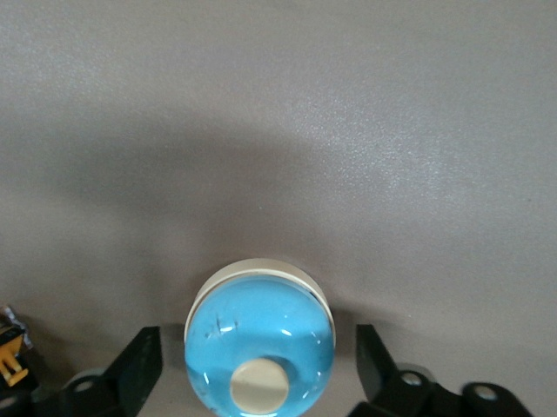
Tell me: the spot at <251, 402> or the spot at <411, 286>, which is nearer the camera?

The spot at <251, 402>.

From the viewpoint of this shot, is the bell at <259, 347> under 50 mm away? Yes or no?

No.

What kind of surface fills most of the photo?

A plain, smooth grey surface

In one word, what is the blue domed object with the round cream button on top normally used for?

Ringing

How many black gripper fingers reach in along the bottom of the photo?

Two

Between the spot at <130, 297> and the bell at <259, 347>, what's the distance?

69 mm.

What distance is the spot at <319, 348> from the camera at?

121 mm.

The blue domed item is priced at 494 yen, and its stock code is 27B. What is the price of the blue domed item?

The blue domed item is priced at 494 yen.

